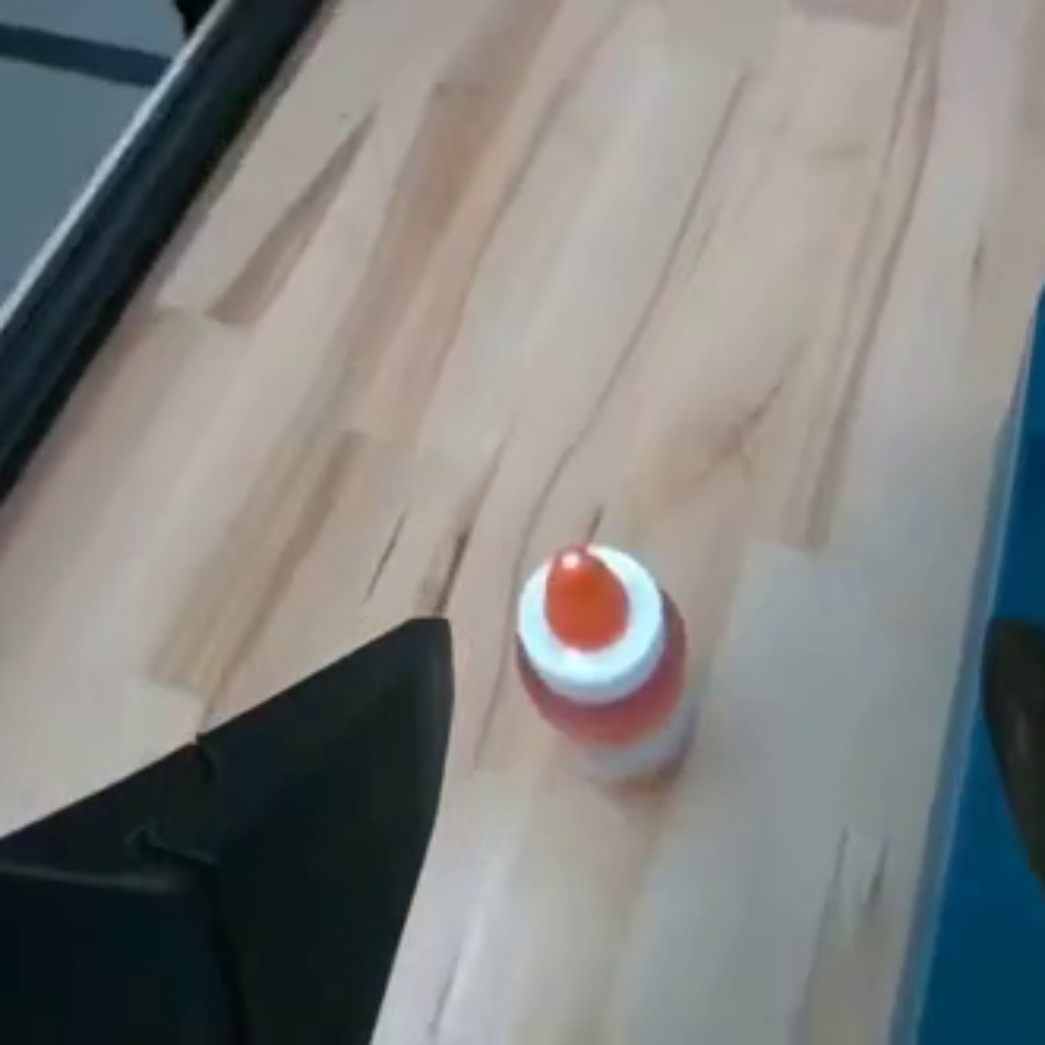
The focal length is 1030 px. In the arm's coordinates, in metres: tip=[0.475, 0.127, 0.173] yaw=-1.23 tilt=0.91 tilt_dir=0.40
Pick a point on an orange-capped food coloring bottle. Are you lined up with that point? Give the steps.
Orange-capped food coloring bottle: at (601, 661)
Where the gripper would land if lowered vertically: (728, 931)
Gap right in the picture ~ -0.021 m
Gap up in the picture ~ 0.030 m
Picture right, in the arm's axes = (cos(yaw), sin(yaw)) = (cos(-1.23), sin(-1.23)) = (0.334, -0.942)
Picture up, in the arm's axes = (-sin(yaw), cos(yaw)) = (0.942, 0.334)
Move = gap right * picture right + gap up * picture up = -0.021 * (0.334, -0.942) + 0.030 * (0.942, 0.334) = (0.021, 0.030) m
Target = tip + move = (0.475, 0.127) + (0.021, 0.030) = (0.496, 0.157) m
Distance to move = sqrt(0.021**2 + 0.030**2) = 0.037 m
Lined up (within 0.02 m)? 0.037 >= 0.02, so no
